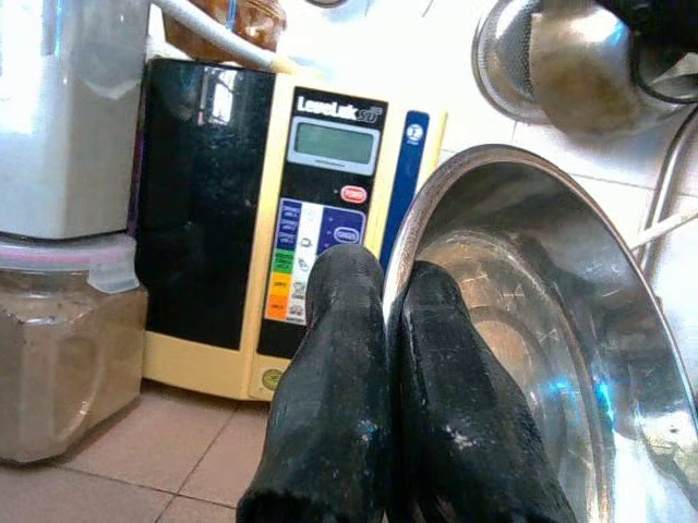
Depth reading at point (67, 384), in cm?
26.7cm
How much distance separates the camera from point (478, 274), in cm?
17.1cm
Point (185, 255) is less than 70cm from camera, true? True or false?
true
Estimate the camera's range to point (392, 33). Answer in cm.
46.7cm
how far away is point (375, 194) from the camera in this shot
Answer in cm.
33.3cm
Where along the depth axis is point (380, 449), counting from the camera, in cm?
5.6cm
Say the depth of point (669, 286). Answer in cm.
50.6cm
